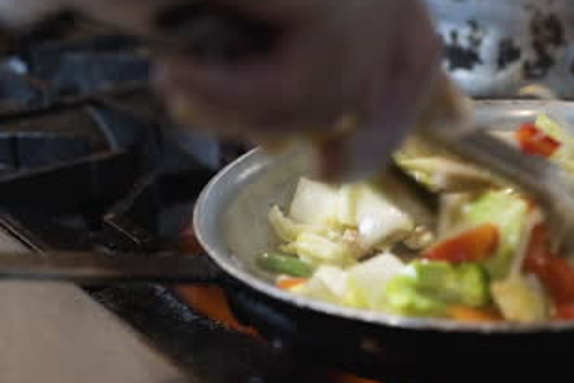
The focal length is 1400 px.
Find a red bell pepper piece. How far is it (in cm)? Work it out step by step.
Location: (550, 268)
Endpoints: (532, 231), (573, 302)
Apparent span = √((573 − 532)² + (302 − 231)²) = 82 px
True span ≈ 3.9 cm
Depth = focal length × true span / apparent span = 1400 × 3.9 / 82 = 66.6 cm
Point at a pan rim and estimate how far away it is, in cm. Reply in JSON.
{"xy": [539, 324], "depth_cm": 60.3}
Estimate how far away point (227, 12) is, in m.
0.50
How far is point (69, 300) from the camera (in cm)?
78.4
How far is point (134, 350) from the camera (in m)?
0.74
